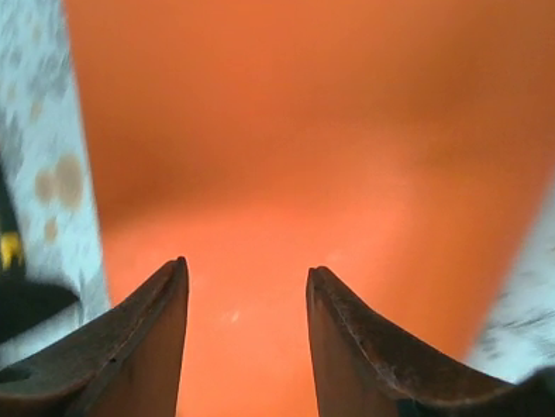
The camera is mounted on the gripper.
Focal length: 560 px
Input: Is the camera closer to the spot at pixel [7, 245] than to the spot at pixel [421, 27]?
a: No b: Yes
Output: a
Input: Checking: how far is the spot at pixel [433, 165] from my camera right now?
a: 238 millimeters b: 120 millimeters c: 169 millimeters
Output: a
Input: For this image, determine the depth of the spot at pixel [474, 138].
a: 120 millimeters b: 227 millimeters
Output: b
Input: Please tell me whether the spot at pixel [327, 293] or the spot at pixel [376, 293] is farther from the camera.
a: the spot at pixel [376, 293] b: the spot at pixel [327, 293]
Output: a
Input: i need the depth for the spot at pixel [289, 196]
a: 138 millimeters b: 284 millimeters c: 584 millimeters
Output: b
